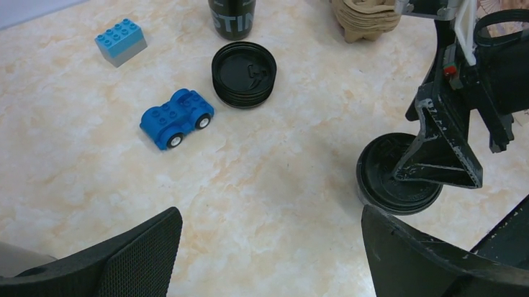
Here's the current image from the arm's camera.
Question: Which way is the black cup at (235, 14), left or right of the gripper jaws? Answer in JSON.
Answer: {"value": "left"}

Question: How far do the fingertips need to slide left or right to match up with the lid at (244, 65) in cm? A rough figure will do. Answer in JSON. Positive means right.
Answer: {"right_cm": -4}

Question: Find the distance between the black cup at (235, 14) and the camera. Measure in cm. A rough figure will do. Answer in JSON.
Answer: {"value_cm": 48}

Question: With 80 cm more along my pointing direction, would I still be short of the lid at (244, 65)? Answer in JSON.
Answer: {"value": false}

